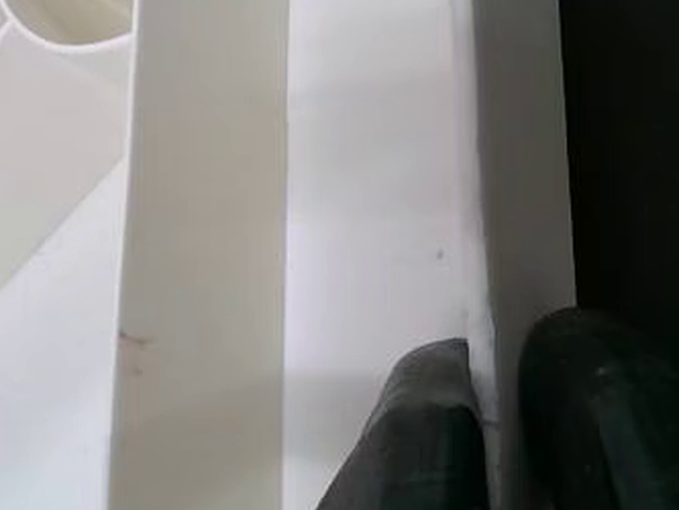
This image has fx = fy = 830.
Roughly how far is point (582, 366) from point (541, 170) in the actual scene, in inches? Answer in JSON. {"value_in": 1.5}
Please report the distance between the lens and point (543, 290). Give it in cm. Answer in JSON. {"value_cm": 9.6}
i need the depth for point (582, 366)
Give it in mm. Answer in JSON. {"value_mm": 73}
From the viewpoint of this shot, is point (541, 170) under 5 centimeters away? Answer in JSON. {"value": false}
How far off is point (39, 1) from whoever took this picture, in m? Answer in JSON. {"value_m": 0.182}
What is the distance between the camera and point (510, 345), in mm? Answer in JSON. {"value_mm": 87}
